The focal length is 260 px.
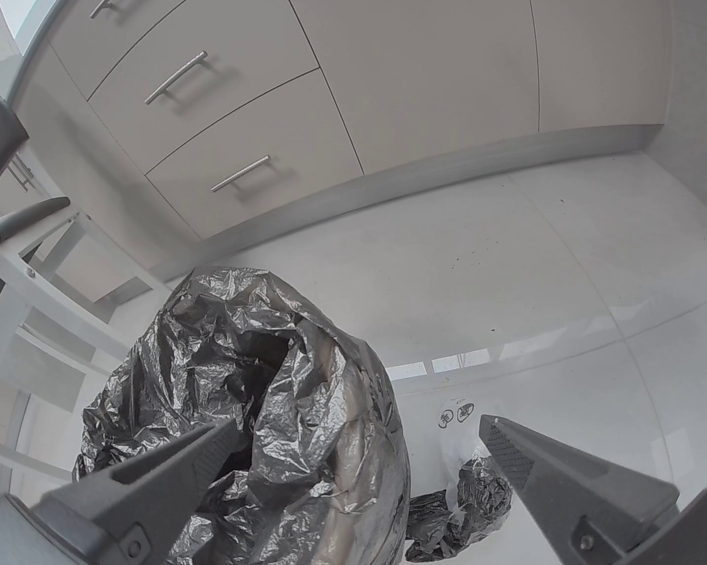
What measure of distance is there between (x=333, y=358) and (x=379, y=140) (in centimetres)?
46.4

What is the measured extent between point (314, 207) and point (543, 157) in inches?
23.51

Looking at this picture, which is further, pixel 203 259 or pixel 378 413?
pixel 203 259

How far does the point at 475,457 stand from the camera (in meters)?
0.187

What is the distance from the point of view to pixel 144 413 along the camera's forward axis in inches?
6.04

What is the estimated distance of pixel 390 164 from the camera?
1.611ft

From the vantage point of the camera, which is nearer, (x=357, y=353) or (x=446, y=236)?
(x=357, y=353)

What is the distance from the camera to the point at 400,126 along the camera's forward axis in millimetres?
430

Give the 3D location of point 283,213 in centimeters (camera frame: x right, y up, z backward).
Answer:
(-18.2, 18.1, -64.5)

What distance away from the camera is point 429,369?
33.4 centimetres

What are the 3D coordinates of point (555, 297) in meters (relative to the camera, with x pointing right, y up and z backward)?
(0.309, -0.019, -0.324)

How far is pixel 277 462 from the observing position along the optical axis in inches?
3.27

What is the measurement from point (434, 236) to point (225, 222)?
1.614ft

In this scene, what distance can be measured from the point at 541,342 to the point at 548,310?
0.056 meters

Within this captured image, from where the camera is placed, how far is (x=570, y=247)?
362 millimetres

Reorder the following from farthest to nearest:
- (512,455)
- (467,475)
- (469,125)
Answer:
(469,125)
(467,475)
(512,455)

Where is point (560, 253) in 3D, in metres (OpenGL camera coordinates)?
(0.358, 0.054, -0.363)

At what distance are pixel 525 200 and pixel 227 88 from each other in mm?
621

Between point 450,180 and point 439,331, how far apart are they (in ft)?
1.308

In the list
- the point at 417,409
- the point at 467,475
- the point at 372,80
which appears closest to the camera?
the point at 467,475

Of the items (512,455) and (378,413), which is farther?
(378,413)

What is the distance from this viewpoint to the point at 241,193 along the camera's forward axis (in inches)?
20.87

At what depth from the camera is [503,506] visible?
147 millimetres
